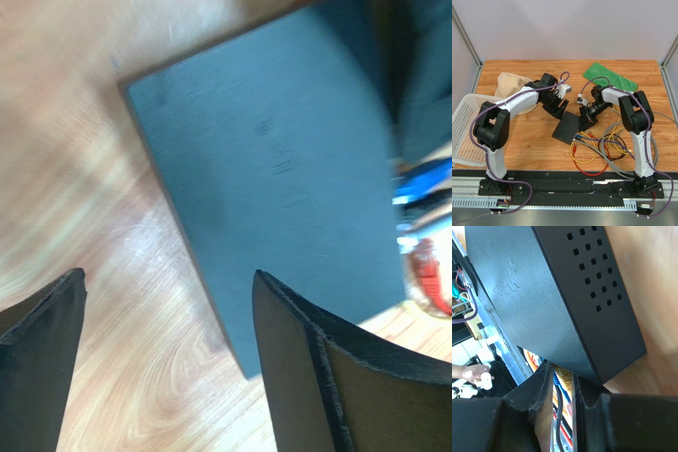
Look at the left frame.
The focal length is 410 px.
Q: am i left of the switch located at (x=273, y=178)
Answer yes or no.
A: Yes
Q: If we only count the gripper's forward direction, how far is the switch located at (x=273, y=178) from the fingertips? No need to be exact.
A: 47 mm
